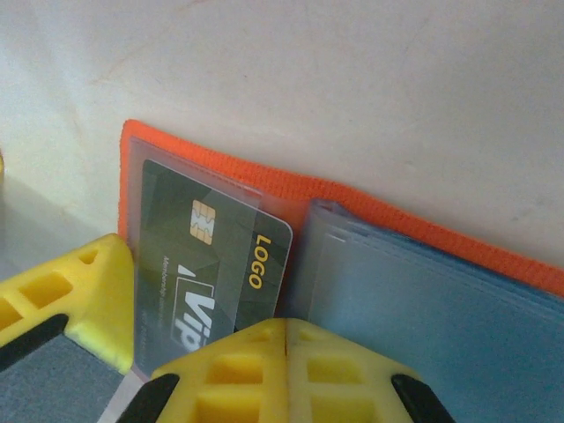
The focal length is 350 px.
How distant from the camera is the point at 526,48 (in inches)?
2.46

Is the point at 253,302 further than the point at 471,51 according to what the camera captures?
Yes

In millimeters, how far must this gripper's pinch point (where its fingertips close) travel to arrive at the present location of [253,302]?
13

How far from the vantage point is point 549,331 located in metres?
0.069

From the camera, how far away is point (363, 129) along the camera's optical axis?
80mm

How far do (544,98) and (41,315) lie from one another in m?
0.117

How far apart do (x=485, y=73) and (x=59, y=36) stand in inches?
5.13

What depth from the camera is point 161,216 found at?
0.109m

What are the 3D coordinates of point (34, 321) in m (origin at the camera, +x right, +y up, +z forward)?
(-0.058, -0.026, 0.080)

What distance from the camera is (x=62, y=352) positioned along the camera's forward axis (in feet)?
0.265

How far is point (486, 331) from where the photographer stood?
74 millimetres

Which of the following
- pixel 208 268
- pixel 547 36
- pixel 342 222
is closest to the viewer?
pixel 547 36

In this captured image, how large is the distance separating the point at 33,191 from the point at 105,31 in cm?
8.4

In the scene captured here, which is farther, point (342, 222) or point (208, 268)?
point (208, 268)

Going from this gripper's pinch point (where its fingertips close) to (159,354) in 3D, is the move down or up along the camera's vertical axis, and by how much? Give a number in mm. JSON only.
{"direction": "down", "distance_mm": 19}

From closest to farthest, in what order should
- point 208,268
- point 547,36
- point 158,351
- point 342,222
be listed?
1. point 547,36
2. point 342,222
3. point 208,268
4. point 158,351

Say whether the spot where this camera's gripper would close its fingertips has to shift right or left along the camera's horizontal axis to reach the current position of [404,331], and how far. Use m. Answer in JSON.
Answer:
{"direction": "right", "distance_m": 0.028}

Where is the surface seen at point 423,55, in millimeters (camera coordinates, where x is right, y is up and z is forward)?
(29, 32, 70)

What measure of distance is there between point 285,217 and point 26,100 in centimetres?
12.0

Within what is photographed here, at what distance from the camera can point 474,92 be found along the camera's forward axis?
0.068 metres

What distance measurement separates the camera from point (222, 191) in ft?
0.315

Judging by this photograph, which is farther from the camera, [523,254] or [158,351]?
[158,351]

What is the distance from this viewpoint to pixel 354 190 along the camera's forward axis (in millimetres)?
83

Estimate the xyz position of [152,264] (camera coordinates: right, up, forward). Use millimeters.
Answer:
(-43, -18, 115)

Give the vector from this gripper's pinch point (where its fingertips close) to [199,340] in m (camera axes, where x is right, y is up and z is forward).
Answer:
(-0.028, -0.009, 0.019)

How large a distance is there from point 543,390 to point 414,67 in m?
0.073

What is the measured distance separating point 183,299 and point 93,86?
78 mm
